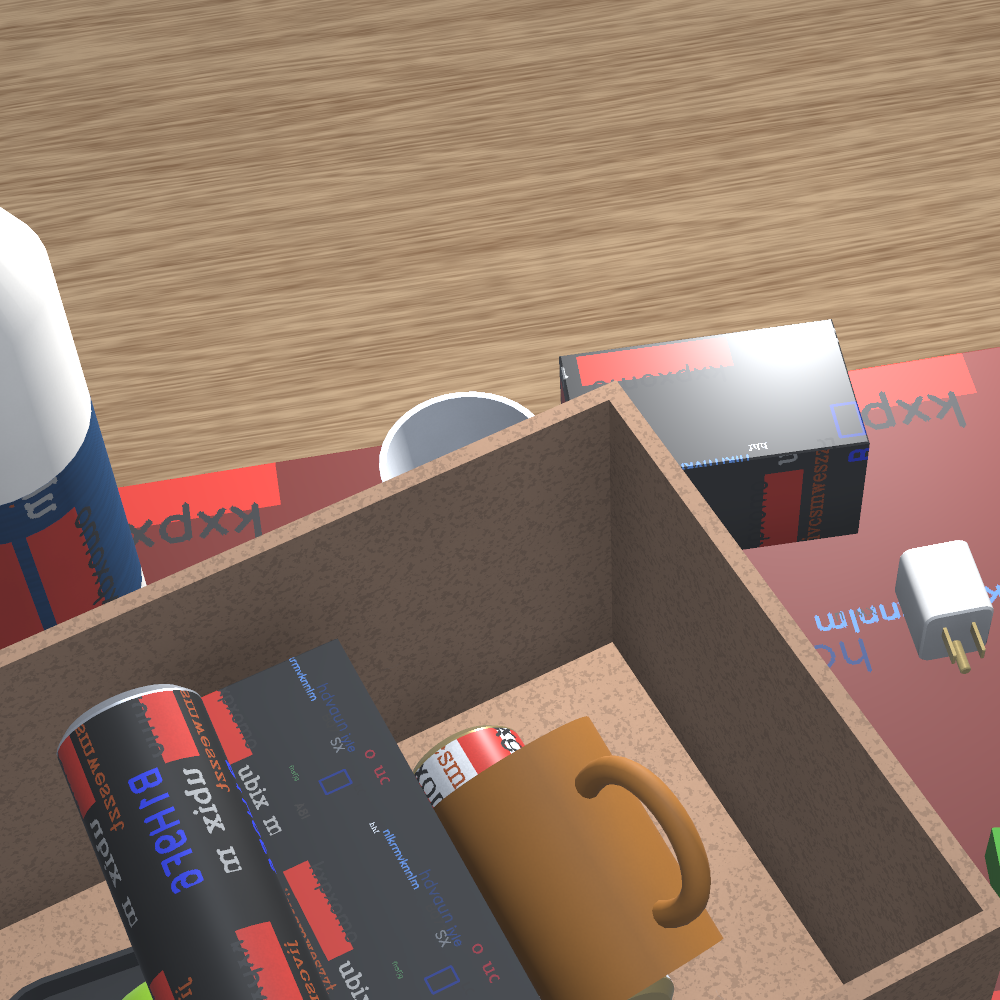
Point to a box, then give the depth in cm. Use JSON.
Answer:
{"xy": [749, 424], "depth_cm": 98.7}

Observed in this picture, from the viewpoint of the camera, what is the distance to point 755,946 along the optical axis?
2.979 ft

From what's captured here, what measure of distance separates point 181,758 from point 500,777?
113 mm

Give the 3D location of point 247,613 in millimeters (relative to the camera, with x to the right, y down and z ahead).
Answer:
(-95, 43, 853)

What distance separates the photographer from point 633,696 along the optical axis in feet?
3.220

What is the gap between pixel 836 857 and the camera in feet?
2.760

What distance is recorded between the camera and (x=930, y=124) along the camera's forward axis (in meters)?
2.173

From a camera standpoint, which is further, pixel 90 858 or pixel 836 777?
pixel 90 858

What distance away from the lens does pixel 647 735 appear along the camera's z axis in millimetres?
969

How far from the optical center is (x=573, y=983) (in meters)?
0.786

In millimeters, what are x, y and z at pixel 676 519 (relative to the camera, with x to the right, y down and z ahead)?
(66, 7, 851)

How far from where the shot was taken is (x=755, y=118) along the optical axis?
218.9cm

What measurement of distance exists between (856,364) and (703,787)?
1096 mm

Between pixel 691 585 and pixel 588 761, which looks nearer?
pixel 588 761

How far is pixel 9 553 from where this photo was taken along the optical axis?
89.1 cm

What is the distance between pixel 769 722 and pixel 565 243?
129.4cm

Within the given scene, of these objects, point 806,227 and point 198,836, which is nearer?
point 198,836

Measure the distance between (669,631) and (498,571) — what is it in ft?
0.240

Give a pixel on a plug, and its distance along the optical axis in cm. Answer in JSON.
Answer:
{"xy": [944, 602], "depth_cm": 96.6}
